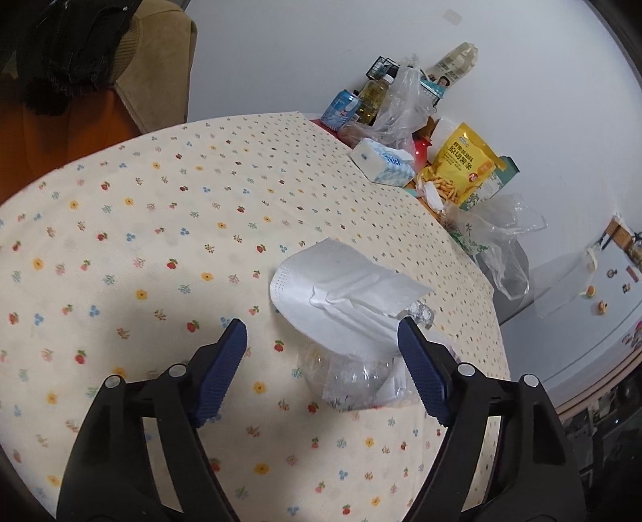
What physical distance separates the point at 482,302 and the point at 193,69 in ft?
5.19

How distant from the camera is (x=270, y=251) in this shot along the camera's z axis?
19.9 cm

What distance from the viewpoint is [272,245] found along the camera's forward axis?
0.20 m

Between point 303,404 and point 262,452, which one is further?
point 303,404

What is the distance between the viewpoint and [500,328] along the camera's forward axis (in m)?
1.12

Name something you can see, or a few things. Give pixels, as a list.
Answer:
- clear blister pack (423,311)
- crushed clear plastic bottle (353,378)
- crumpled white tissue (345,289)

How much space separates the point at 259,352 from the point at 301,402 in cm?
4.1

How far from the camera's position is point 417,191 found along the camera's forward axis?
0.64 meters

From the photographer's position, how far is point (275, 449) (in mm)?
105

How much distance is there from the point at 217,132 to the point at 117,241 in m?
0.20

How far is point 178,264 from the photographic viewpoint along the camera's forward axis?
0.470ft

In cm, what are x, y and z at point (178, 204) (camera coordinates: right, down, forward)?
(-11.3, -4.2, 17.0)

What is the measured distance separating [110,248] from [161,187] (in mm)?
75

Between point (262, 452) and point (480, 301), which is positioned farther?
point (480, 301)

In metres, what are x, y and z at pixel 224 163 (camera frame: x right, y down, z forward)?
(-0.103, -0.100, 0.236)

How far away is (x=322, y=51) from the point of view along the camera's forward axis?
0.75 m

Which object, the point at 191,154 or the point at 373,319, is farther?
the point at 191,154

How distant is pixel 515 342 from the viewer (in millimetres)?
967
